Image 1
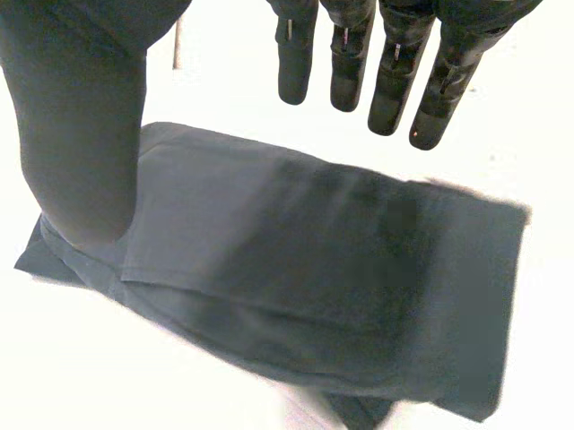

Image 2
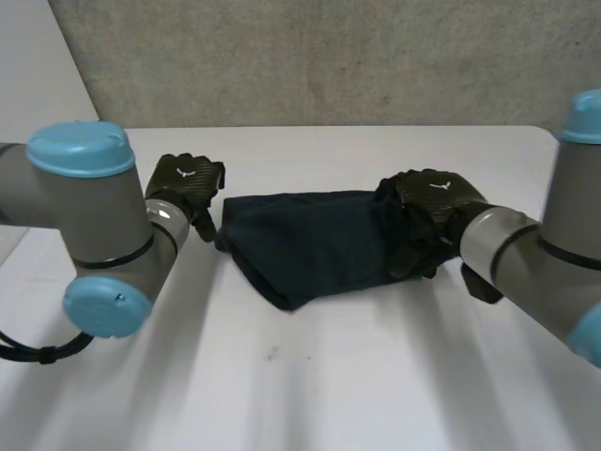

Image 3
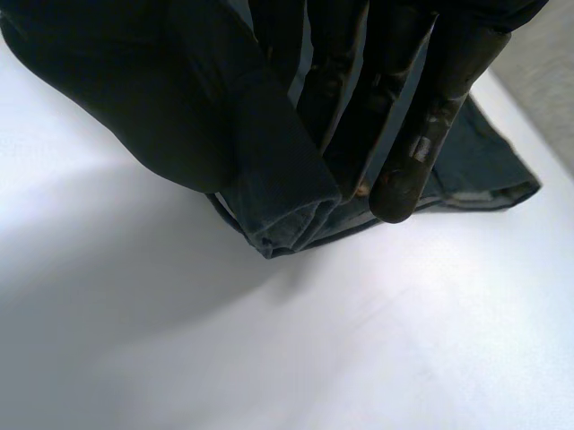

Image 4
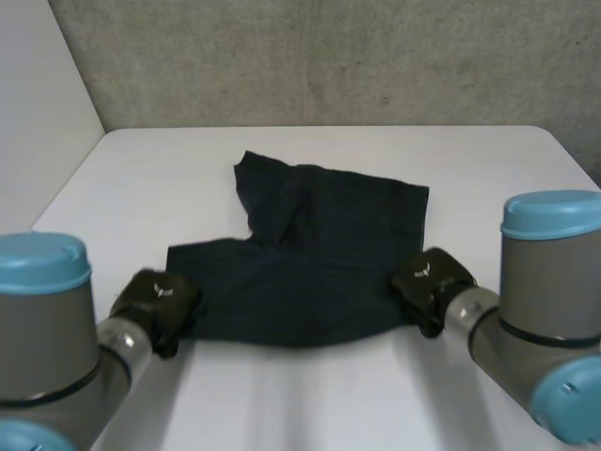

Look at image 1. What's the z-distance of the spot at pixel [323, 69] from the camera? ~713 millimetres
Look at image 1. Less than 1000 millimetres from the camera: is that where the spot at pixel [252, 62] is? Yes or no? yes
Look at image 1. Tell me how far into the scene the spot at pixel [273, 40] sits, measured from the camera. ~754 millimetres
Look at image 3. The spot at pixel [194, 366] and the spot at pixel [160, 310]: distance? ~27 millimetres
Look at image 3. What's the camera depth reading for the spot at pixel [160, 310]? ~147 millimetres
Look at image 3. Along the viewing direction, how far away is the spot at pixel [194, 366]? ~140 millimetres
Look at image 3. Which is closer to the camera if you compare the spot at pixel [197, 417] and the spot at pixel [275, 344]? the spot at pixel [197, 417]
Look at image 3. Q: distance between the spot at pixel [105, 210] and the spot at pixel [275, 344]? ~97 millimetres
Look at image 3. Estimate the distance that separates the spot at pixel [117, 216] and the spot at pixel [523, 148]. ~576 millimetres
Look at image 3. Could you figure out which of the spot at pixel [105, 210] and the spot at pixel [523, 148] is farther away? the spot at pixel [523, 148]
